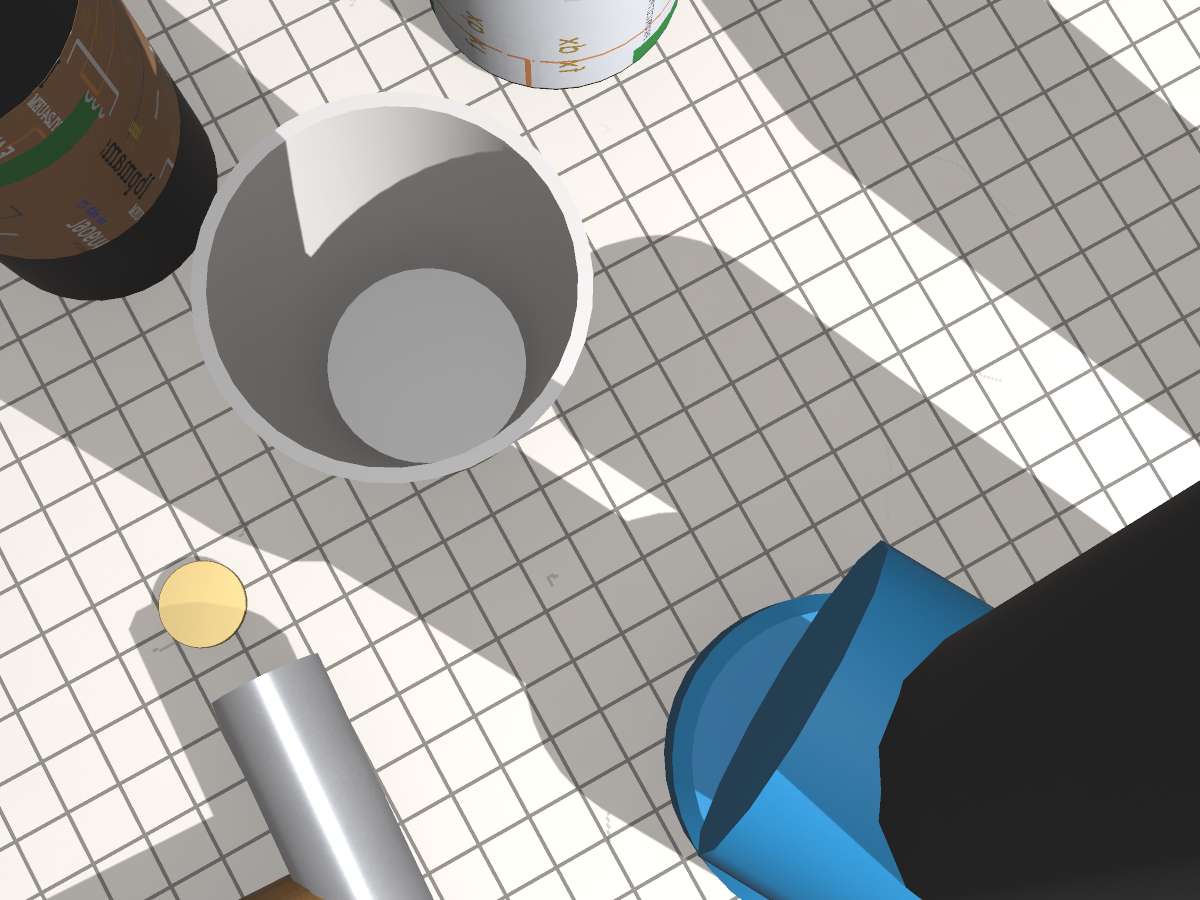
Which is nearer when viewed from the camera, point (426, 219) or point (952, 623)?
point (952, 623)

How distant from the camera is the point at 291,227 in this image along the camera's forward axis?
0.336 m

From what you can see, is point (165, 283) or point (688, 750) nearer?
point (688, 750)

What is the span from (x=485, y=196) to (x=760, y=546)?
4.39 inches

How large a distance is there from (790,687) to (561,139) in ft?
0.632

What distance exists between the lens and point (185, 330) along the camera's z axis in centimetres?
38.9

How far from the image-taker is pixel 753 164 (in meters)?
0.398

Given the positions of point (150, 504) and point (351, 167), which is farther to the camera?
point (150, 504)

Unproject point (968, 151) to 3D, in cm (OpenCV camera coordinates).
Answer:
(9.4, -7.6, 40.1)

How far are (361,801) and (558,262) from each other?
0.129m

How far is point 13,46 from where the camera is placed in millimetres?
262

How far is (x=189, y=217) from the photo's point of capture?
0.376 meters

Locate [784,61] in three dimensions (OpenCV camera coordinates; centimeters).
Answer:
(4.7, -10.0, 40.3)

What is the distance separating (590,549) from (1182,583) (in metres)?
0.252

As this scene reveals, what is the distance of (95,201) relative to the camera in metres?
0.328

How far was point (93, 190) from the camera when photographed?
324mm

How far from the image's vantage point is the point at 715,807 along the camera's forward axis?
0.253 meters

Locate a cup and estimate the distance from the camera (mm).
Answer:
(392, 287), 387 mm
